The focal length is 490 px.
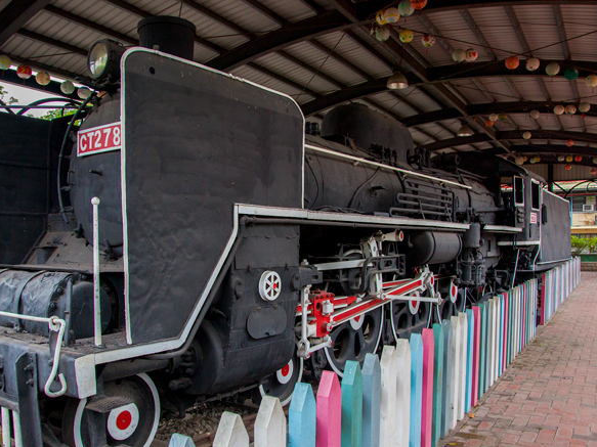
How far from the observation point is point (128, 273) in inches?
96.0

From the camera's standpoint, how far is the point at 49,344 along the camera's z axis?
240cm

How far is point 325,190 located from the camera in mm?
4625

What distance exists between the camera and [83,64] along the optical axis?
34.1 ft

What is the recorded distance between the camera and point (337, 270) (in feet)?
15.7

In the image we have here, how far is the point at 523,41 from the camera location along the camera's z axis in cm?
1093

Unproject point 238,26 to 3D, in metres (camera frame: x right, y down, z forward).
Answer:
(-1.26, -4.10, 10.09)

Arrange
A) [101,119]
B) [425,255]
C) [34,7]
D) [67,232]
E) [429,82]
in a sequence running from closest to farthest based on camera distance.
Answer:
[101,119]
[67,232]
[425,255]
[34,7]
[429,82]

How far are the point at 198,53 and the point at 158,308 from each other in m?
9.67

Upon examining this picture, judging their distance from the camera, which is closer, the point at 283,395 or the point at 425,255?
the point at 283,395

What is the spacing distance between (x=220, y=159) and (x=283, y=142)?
67 cm

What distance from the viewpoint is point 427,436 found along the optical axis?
3353 millimetres

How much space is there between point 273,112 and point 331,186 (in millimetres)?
1443

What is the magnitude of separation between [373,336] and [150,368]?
11.3 feet

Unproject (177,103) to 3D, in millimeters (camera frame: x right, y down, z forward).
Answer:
(-685, -678, 2730)

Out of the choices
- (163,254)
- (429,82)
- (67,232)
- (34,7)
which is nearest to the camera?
(163,254)

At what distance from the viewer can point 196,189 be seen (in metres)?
2.82

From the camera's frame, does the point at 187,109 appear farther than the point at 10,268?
No

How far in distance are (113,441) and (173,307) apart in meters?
0.98

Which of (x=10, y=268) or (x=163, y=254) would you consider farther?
(x=10, y=268)

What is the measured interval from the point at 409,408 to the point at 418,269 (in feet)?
11.3

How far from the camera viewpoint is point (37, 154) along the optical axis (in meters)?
4.12

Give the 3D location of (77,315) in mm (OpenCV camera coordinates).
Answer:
(-1272, 530, 2735)
